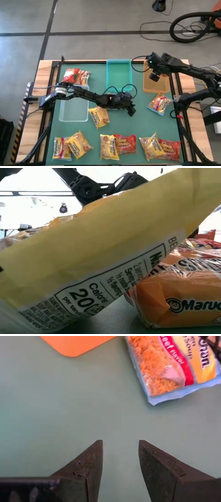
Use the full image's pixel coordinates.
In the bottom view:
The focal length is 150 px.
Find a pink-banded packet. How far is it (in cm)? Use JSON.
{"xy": [175, 363], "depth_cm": 19.8}
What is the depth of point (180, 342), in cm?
20.0
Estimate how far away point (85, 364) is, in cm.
19.5
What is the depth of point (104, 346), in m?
0.226
